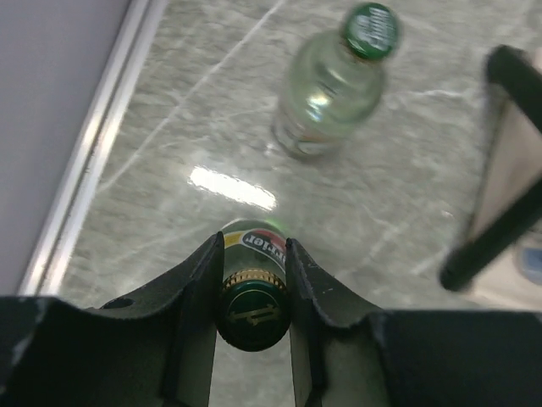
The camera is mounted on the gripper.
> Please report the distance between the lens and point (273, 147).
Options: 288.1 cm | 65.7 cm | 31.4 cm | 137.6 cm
31.4 cm
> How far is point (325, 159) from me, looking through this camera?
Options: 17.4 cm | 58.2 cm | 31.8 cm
31.8 cm
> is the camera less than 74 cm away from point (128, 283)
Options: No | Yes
Yes
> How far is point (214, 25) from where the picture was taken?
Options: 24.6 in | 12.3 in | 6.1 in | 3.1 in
12.3 in
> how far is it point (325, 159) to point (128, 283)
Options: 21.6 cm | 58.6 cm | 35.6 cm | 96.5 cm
21.6 cm
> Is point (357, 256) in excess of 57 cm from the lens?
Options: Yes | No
No
